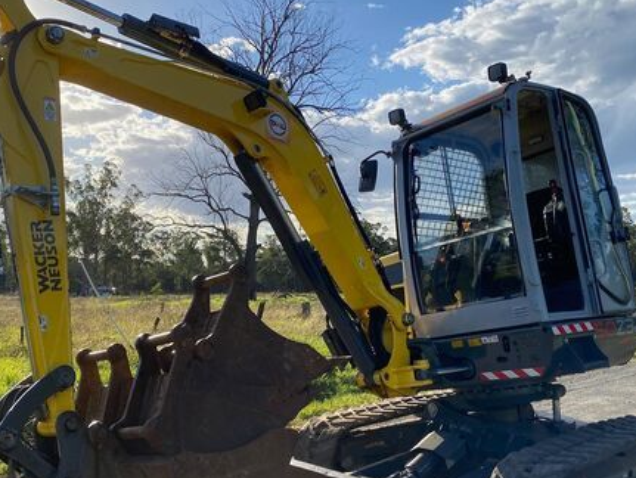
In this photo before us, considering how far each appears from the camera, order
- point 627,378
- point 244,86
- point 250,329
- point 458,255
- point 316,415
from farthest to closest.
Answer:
point 627,378, point 316,415, point 458,255, point 244,86, point 250,329

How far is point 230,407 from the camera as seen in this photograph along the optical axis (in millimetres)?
3346

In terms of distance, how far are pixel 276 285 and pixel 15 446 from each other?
5039 cm

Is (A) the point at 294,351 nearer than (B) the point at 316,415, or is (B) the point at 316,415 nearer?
(A) the point at 294,351

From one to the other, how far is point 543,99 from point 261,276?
50.5 metres

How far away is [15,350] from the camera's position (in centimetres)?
1394

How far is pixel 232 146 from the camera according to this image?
461 centimetres

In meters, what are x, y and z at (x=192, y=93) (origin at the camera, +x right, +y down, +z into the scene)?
(-0.71, -0.82, 4.22)

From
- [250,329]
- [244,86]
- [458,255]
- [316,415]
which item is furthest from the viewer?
[316,415]

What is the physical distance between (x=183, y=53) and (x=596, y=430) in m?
3.64

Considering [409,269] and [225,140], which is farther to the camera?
[409,269]

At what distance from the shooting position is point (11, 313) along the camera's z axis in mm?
25066

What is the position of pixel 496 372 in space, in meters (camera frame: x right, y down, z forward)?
(1.23, 0.92, 5.05)

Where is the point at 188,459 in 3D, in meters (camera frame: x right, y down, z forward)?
(-0.56, 0.94, 3.10)

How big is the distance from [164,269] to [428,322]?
7486 cm

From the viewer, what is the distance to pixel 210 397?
3.30m

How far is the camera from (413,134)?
587cm

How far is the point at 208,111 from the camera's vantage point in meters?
4.30

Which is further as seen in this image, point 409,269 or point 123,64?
point 409,269

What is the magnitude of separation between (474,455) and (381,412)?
35.2 inches

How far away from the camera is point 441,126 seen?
18.5 feet

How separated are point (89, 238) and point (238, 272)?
57.7m

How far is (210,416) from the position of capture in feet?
10.8
